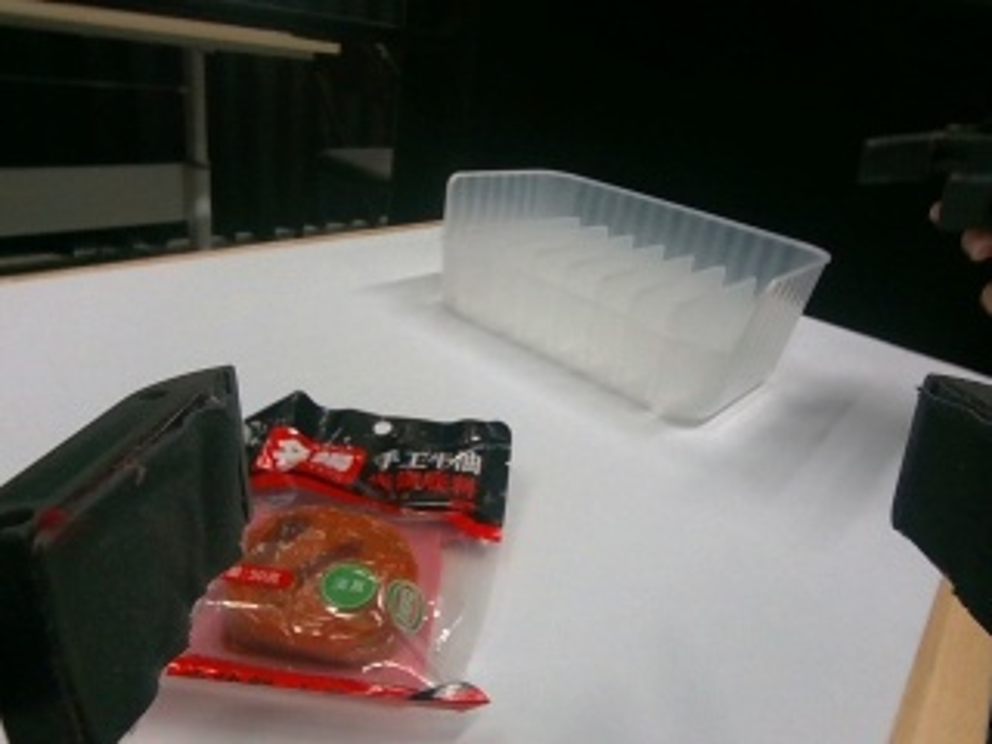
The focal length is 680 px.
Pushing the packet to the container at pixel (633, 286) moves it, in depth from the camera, farther
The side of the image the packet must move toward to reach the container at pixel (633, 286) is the right.
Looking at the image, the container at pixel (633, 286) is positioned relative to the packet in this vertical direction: up.
